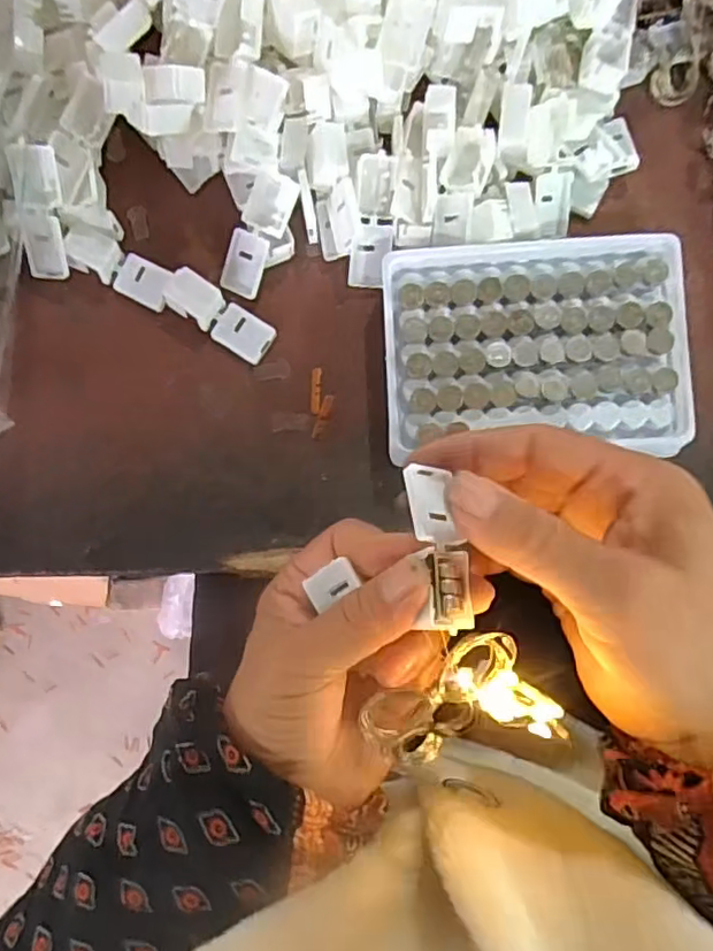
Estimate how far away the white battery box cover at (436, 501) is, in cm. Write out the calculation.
Edges: (425, 465), (441, 547)
Real size ≈ 2.8 cm
Size in the image = √((441 − 425)² + (547 − 465)²) = 84 px
Focal length ≈ 670 px
Depth = focal length × real size ÷ size in the image = 670 × 2.8 ÷ 84 = 22.3 cm
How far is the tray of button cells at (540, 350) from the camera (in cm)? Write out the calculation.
Edges: (385, 350), (690, 350)
Real size ≈ 13.8 cm
Size in the image = 690 − 385 = 305 px
Depth = focal length × real size ÷ size in the image = 670 × 13.8 ÷ 305 = 30.3 cm
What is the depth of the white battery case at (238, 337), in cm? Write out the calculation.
Edges: (217, 317), (268, 350)
Real size ≈ 3.0 cm
Size in the image = √((268 − 217)² + (350 − 317)²) = 61 px
Depth = focal length × real size ÷ size in the image = 670 × 3.0 ÷ 61 = 33.0 cm
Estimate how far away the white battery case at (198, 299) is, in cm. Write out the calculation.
Edges: (167, 281), (219, 315)
Real size ≈ 3.0 cm
Size in the image = √((219 − 167)² + (315 − 281)²) = 62 px
Depth = focal length × real size ÷ size in the image = 670 × 3.0 ÷ 62 = 32.4 cm
